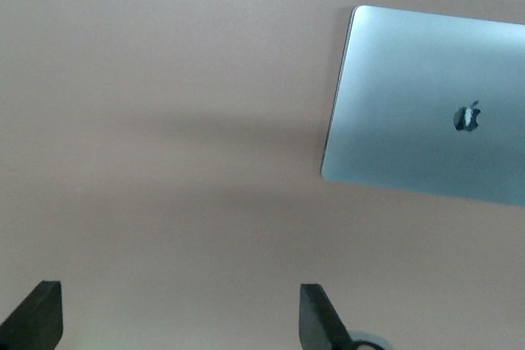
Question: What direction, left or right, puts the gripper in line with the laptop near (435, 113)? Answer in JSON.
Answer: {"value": "right"}

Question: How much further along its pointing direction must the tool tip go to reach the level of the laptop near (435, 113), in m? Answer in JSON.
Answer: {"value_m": 0.318}

